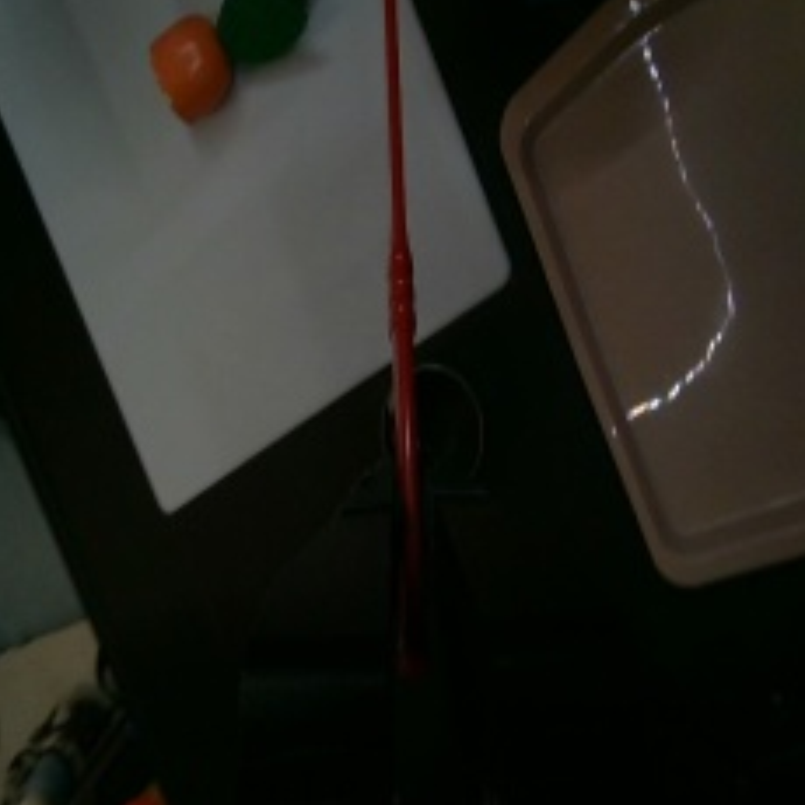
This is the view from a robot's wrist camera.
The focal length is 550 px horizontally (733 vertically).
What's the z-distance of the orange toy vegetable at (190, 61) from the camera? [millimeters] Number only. 313
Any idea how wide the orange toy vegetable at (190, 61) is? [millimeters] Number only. 41
